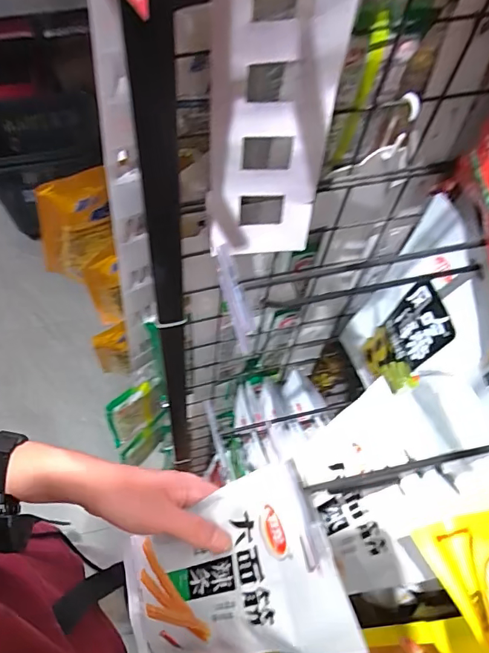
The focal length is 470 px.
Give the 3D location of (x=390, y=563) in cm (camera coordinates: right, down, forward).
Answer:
(10.5, 17.6, 34.4)

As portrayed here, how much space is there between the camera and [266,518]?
0.343m

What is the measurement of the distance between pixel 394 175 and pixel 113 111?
0.887 feet

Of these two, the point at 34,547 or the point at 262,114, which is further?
the point at 34,547

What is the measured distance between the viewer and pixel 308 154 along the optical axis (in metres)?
0.399

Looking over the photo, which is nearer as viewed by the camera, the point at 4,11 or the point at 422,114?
the point at 422,114

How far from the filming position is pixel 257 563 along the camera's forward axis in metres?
0.335

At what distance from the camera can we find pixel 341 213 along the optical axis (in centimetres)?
50.9

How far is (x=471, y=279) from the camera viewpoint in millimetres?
469

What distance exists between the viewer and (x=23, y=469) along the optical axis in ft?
1.199

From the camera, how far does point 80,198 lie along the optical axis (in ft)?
1.314

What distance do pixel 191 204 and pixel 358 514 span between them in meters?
0.296

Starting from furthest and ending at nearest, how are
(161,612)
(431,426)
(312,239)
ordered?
(312,239)
(161,612)
(431,426)

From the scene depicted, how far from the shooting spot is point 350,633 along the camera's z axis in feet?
0.944

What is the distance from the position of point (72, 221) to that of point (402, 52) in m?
0.294

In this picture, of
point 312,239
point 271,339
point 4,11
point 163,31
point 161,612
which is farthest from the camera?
point 4,11

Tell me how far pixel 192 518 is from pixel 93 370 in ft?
4.673

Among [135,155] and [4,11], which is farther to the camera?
[4,11]

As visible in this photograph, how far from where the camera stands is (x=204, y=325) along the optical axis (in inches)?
24.09

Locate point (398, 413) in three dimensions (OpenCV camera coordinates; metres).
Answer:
(0.112, 0.067, 0.359)

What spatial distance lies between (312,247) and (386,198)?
88 millimetres

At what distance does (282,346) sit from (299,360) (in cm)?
7.1

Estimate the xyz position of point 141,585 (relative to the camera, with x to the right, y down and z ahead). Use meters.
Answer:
(-0.098, 0.245, 0.410)
